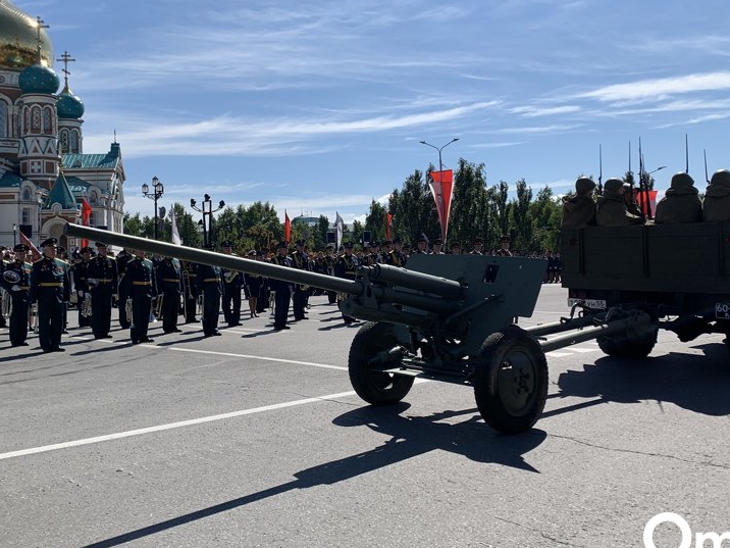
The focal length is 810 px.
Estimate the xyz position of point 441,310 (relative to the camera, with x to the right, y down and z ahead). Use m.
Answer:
(0.69, 0.33, 7.39)

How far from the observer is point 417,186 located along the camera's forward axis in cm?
6906

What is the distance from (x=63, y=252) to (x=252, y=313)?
498 centimetres

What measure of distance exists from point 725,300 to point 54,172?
75.5m

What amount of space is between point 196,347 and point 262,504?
8831 mm

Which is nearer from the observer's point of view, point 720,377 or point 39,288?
point 720,377

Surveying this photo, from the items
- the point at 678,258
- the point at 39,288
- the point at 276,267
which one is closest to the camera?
the point at 276,267

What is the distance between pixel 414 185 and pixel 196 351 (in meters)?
57.7

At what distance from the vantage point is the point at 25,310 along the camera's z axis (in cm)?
1395

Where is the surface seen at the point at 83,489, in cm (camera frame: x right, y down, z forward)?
(-179, 137, 504)

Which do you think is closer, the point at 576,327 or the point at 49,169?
the point at 576,327

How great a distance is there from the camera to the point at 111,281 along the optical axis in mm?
15867

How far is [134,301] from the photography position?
1431 centimetres

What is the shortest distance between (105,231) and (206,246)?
20033 millimetres

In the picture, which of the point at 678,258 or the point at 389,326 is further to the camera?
the point at 678,258

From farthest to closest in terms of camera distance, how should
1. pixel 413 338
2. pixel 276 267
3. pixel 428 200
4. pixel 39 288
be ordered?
pixel 428 200
pixel 39 288
pixel 413 338
pixel 276 267

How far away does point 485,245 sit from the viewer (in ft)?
224

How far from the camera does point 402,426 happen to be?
22.8ft

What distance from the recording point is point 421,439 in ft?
21.2

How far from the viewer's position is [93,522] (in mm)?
4408

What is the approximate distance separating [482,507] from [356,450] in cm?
150

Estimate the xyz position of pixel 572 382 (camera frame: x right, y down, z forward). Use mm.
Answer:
(2341, 1224, 9352)

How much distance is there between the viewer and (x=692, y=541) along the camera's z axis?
430cm
